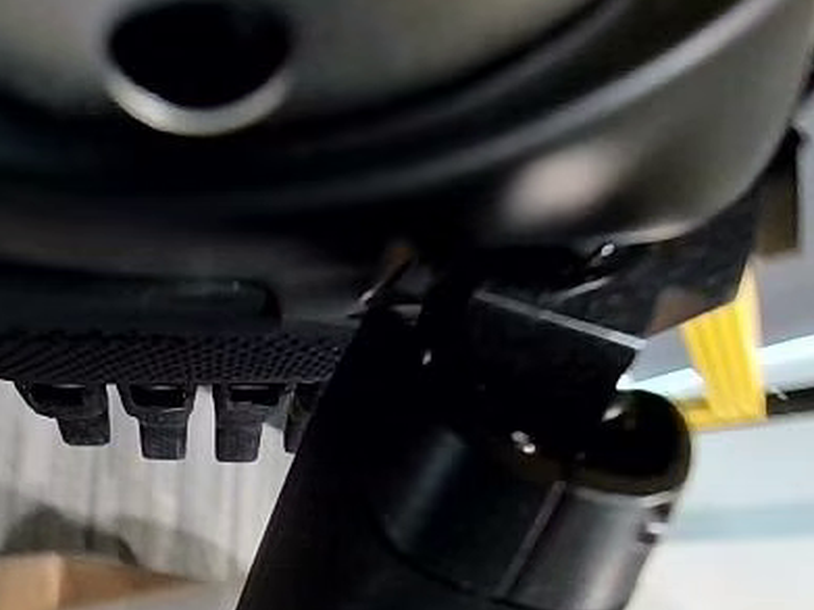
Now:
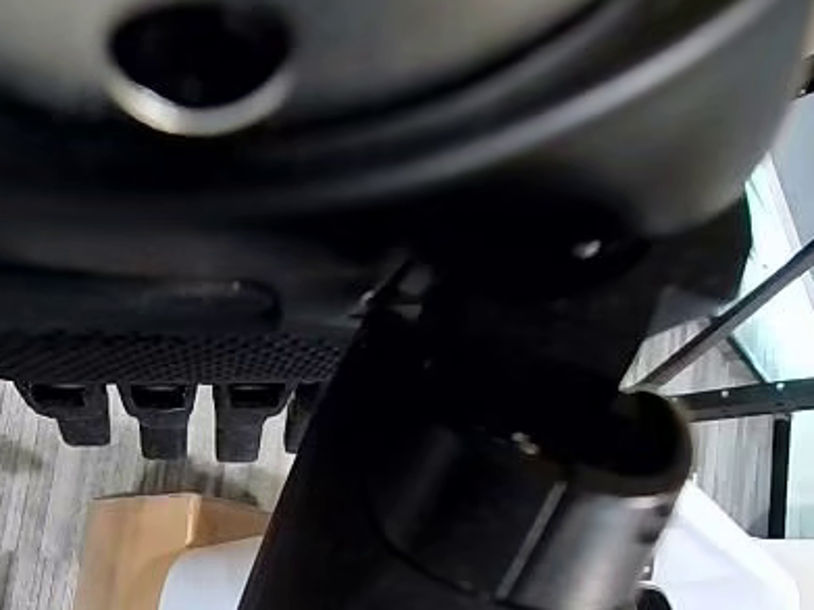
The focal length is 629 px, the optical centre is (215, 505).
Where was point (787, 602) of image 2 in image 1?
out of view
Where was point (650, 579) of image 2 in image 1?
out of view
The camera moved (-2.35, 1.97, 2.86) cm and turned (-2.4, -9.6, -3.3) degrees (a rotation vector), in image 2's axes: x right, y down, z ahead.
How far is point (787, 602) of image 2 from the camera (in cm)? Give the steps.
In image 1: out of view, so can't triangulate
Depth by eye: about 46.2 cm
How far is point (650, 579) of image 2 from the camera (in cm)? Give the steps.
In image 1: out of view, so can't triangulate
Depth by eye: about 47.1 cm
